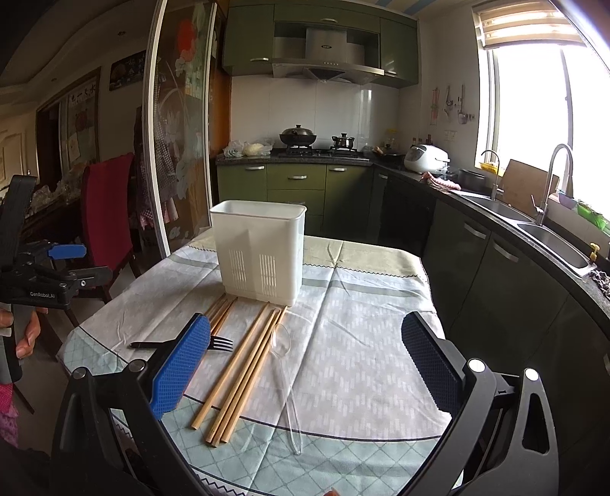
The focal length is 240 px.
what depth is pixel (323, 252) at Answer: 556 mm
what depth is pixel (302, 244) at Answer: 363 mm
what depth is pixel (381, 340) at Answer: 320 mm
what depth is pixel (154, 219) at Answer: 864 mm
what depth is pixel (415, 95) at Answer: 1661 mm
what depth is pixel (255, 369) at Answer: 270 mm
